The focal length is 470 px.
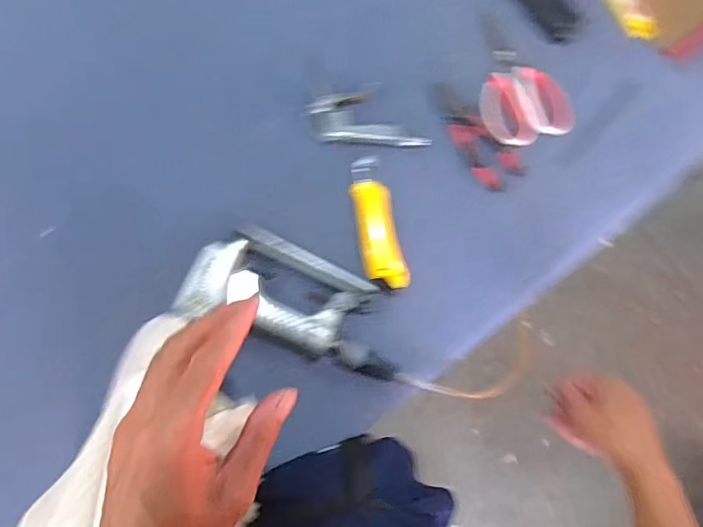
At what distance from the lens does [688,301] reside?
1.417m

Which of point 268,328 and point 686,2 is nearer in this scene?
point 268,328

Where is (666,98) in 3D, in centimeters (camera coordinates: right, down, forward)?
(42.9, -22.5, 64.5)

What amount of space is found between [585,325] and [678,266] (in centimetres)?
32.6

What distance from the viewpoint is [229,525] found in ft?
0.802

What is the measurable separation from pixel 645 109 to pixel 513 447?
985 millimetres

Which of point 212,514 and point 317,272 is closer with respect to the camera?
point 212,514

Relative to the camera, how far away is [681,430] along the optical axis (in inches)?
54.54

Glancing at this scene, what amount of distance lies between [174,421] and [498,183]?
1.646 ft

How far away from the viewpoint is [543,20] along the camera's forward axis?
65.6 centimetres

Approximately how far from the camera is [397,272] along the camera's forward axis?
1.833 feet

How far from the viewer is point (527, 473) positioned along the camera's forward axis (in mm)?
1309

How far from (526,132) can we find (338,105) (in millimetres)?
245

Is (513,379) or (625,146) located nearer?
(625,146)

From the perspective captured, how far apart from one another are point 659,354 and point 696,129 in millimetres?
983

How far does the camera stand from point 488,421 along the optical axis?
1.338 m

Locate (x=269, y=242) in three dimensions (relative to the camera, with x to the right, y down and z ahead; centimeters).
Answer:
(-9.4, -2.4, 53.6)

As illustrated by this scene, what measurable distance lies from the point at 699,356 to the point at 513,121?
1.268m

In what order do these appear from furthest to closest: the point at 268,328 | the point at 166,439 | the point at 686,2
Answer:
the point at 686,2, the point at 268,328, the point at 166,439

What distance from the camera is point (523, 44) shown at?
0.660 metres

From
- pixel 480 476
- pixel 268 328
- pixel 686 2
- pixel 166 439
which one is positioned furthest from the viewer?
pixel 480 476

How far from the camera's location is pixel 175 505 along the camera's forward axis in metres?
0.229

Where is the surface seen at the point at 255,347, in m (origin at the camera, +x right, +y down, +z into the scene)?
(-0.110, 0.095, 0.538)
